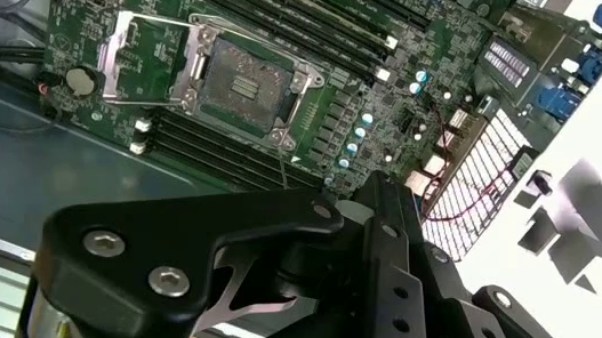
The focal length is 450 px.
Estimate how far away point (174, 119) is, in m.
0.351
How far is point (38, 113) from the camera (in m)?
0.352
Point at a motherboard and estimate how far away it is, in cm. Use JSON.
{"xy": [247, 72], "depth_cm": 33.1}
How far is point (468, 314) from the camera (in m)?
0.100
